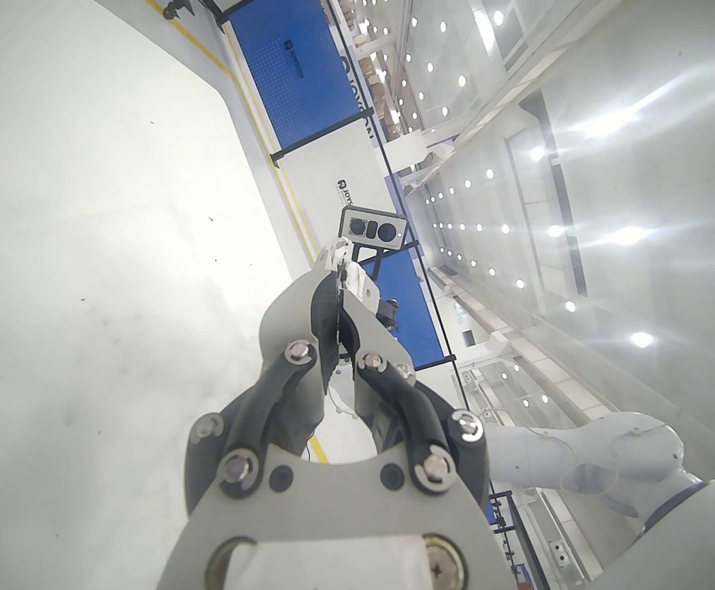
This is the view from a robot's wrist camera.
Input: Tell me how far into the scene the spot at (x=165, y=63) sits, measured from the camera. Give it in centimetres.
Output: 38.1
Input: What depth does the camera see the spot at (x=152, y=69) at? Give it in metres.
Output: 0.349
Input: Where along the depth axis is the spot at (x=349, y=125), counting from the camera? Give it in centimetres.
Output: 274.7
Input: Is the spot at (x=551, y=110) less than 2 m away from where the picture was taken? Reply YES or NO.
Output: NO
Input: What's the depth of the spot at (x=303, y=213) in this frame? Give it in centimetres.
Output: 312.9
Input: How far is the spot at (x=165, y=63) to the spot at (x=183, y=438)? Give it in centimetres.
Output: 52.6
